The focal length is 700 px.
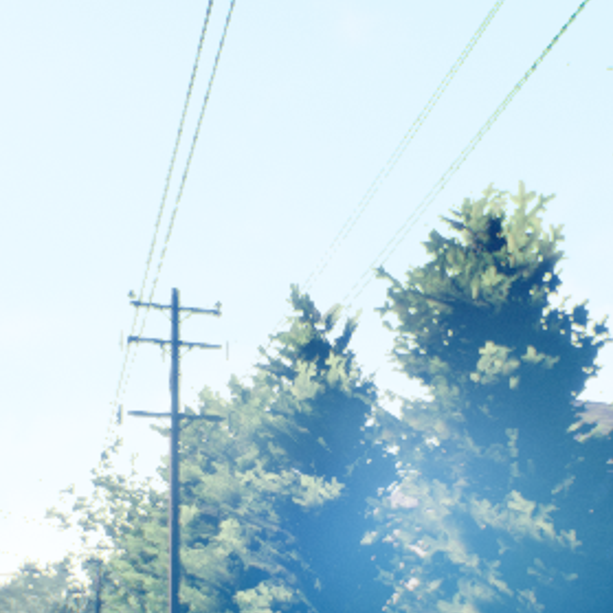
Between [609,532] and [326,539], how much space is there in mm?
6138

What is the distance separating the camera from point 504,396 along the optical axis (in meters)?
7.66

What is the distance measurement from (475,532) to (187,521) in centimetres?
1715

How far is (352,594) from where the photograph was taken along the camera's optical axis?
11.8 m

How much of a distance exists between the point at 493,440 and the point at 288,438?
6226 millimetres

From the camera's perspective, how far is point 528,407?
7582 millimetres

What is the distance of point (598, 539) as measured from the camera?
6.70 meters

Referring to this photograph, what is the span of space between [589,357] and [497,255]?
1520mm

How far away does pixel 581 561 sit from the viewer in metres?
6.06

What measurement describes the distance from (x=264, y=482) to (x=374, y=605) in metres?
2.94

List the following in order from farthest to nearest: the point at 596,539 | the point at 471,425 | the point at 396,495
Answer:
the point at 396,495 > the point at 471,425 > the point at 596,539

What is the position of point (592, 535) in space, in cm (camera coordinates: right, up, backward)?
(284, -228, -661)

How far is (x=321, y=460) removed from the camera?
12.9 meters

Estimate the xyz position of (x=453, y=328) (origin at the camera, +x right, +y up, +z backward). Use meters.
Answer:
(1.69, -0.33, -8.15)

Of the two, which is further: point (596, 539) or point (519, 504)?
point (596, 539)

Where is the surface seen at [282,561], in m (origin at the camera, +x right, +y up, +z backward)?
(-0.42, -4.60, -11.93)

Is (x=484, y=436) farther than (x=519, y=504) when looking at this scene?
Yes

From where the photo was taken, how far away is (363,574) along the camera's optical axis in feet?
39.3

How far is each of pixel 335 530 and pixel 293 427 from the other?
6.64 ft

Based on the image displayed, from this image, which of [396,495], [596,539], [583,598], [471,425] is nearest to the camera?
[583,598]

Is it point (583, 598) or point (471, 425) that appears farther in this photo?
point (471, 425)

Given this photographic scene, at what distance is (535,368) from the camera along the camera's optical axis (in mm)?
7507

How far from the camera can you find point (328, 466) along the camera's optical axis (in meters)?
12.5
